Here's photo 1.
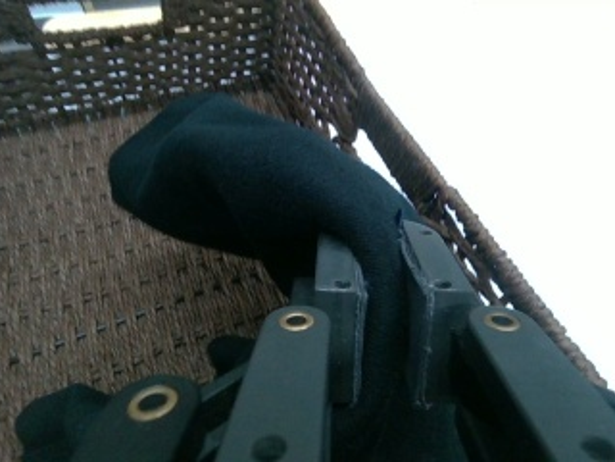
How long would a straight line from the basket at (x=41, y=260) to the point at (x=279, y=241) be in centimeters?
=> Somewhere around 23.3 cm.
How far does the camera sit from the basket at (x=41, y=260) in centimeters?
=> Its depth is about 27.6 cm.
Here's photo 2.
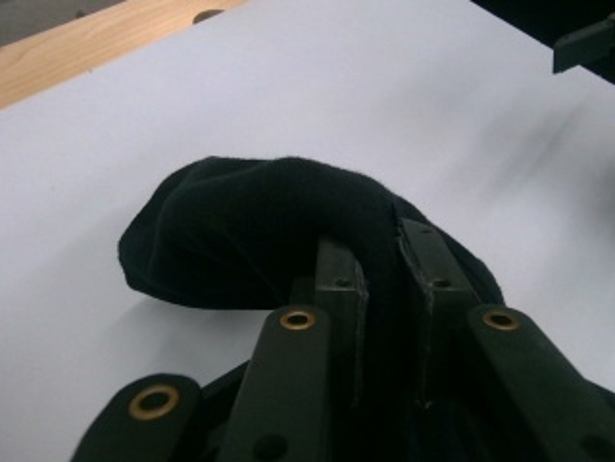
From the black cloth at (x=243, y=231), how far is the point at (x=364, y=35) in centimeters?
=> roughly 39.2 cm
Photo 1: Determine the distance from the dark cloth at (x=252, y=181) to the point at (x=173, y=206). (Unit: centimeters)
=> Approximately 5.8 cm.
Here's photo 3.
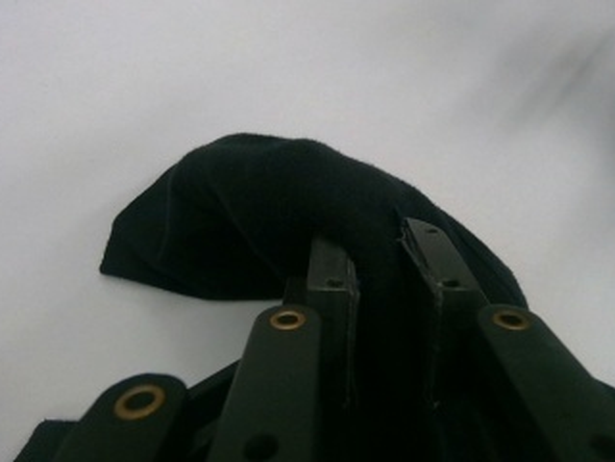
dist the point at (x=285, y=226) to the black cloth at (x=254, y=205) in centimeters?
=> roughly 0.9 cm
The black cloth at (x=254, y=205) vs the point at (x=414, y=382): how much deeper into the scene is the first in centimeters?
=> By about 2.2 cm.
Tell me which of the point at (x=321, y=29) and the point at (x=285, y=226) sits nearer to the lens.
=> It looks like the point at (x=285, y=226) is nearer.
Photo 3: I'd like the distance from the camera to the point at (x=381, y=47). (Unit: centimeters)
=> The depth is 30.7 cm.
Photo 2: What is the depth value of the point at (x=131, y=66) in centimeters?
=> Its depth is about 37.2 cm.
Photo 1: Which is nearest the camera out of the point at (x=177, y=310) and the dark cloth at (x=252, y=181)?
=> The dark cloth at (x=252, y=181) is the nearer one.
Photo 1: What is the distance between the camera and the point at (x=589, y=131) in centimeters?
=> I'd say 42.3 cm.
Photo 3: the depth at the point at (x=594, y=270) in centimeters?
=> 24.0 cm or so.
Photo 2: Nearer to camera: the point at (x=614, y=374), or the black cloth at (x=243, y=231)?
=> It looks like the black cloth at (x=243, y=231) is nearer.
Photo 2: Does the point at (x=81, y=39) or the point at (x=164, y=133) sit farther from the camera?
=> It's the point at (x=81, y=39).
